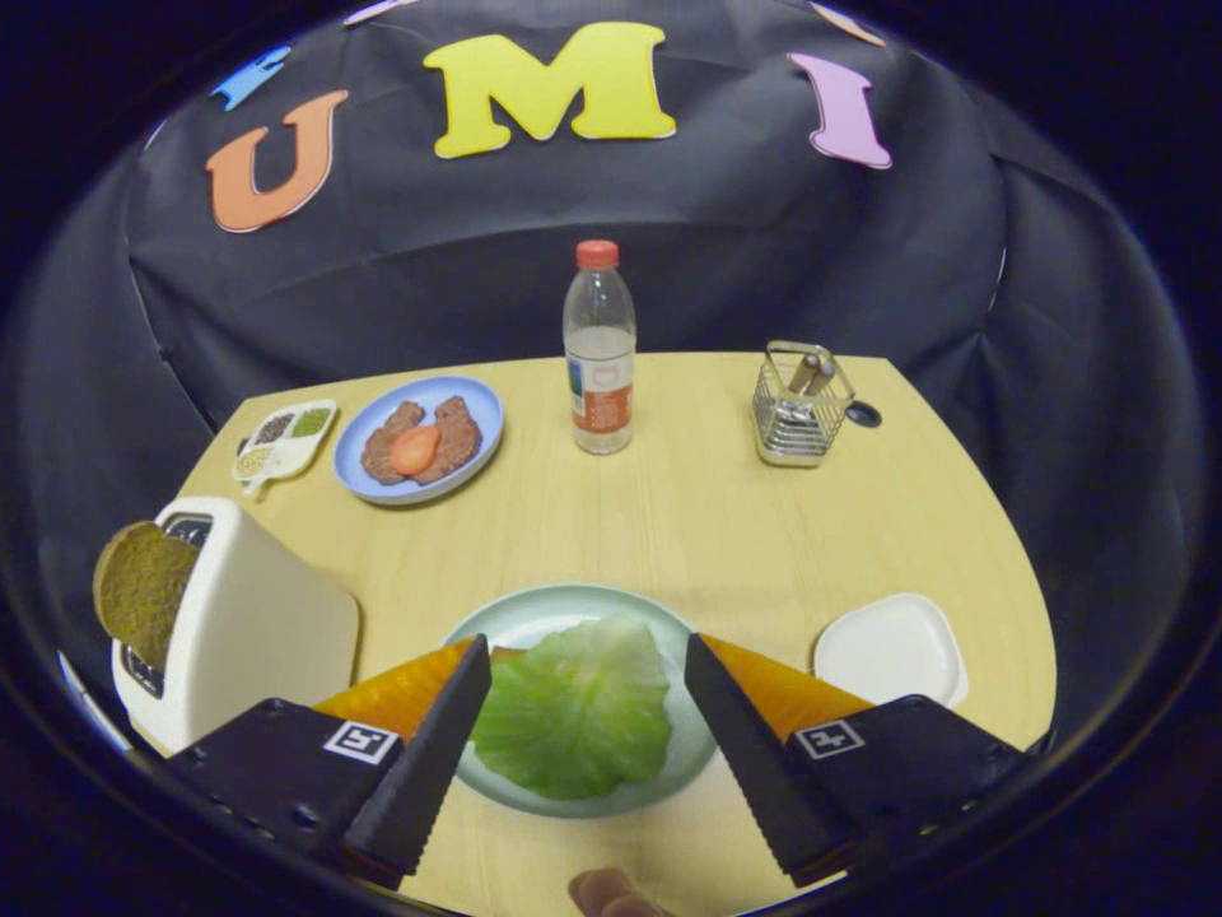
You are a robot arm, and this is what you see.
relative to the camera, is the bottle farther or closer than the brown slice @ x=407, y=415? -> closer
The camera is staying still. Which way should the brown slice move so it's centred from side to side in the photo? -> right
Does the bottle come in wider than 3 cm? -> yes
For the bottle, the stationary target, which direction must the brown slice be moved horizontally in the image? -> right
